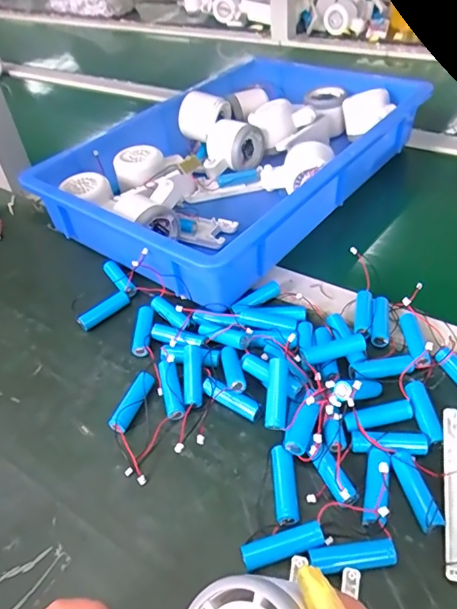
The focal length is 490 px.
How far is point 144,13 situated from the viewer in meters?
1.456

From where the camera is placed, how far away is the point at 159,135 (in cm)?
61.8

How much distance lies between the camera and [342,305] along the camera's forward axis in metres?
0.444

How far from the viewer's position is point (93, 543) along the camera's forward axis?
0.316 metres

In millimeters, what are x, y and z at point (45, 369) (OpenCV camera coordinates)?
(-161, 57, 426)

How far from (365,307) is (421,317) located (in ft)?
0.155

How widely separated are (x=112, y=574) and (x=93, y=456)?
0.280 ft

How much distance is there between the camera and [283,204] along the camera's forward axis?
43.3 cm

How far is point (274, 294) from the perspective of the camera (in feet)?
1.476

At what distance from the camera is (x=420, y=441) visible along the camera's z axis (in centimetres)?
33.4

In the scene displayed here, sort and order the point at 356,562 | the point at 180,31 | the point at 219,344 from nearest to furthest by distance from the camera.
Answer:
the point at 356,562 → the point at 219,344 → the point at 180,31

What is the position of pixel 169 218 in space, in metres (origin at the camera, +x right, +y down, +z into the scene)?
(-0.060, -0.086, 0.488)

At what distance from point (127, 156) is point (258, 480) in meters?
0.390

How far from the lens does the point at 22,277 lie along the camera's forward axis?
1.692 feet

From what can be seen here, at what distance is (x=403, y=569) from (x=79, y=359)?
0.294m

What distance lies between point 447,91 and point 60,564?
119.8 cm

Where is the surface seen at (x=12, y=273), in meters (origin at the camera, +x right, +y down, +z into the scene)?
(-0.231, -0.033, 0.521)

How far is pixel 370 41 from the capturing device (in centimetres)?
94.1

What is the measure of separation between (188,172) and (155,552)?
1.299ft

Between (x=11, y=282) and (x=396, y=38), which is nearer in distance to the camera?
(x=11, y=282)

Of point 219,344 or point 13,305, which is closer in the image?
point 219,344

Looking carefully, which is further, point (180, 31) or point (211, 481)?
point (180, 31)

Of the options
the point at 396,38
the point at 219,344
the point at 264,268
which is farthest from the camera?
the point at 396,38
